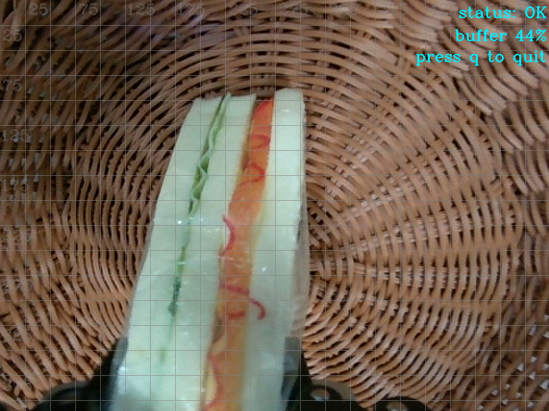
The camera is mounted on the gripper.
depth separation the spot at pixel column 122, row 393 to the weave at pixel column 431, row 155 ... 2.8 in
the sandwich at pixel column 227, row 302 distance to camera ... 5.3 in
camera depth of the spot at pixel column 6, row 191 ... 7.6 in
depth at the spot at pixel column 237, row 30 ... 7.3 in
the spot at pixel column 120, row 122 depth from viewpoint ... 8.0 in
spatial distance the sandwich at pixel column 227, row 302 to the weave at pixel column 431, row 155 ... 4.4 in
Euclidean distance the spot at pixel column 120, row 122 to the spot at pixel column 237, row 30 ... 2.8 in
